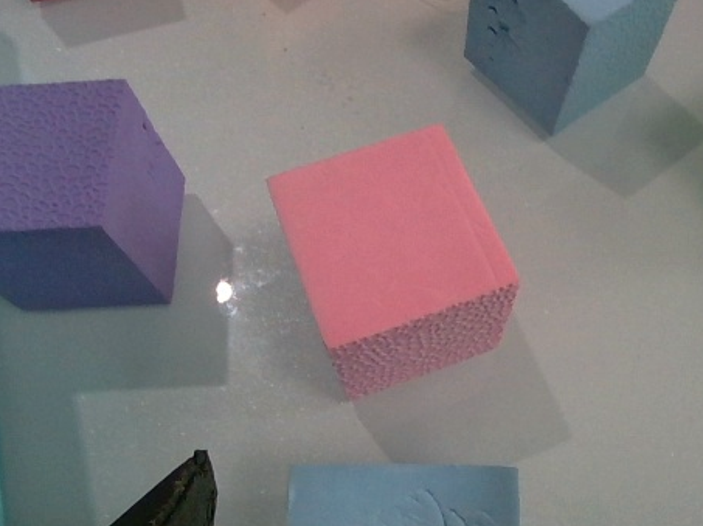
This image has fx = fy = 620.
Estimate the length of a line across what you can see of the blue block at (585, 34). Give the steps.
Real span ≈ 8.0 cm
Edge pixels: (467, 34), (660, 34)
Span in pixels = 660 - 467 = 193 px
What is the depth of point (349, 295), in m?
0.173
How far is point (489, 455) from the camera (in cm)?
21.7
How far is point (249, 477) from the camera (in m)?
0.216
